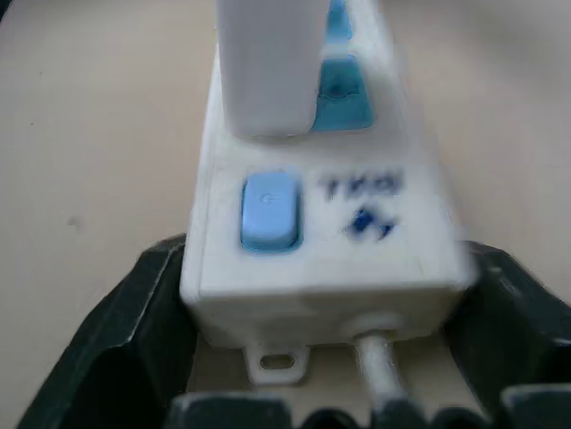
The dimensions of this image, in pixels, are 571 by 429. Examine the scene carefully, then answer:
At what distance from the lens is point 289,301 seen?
0.068m

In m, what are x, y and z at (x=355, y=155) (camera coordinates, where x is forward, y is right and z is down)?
(0.083, 0.016, -0.013)

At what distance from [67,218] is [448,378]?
4.44 inches

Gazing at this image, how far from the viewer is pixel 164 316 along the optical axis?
65 millimetres

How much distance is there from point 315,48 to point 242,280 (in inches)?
1.86

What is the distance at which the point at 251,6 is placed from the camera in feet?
0.206

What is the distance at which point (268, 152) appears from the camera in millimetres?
84

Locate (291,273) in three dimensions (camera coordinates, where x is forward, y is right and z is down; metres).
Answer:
(0.068, 0.001, 0.011)

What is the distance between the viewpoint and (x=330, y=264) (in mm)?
69

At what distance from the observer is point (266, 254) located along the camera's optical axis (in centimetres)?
7.1

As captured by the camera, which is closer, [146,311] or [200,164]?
[146,311]

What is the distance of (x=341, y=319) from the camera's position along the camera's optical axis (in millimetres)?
73

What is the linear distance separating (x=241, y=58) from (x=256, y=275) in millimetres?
42

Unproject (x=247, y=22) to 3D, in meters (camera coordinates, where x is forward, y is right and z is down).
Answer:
(0.065, -0.007, -0.034)

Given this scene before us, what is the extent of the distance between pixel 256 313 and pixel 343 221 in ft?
0.081

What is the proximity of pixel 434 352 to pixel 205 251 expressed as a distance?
5.8 centimetres

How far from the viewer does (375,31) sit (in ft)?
0.372

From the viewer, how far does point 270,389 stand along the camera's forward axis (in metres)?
0.083
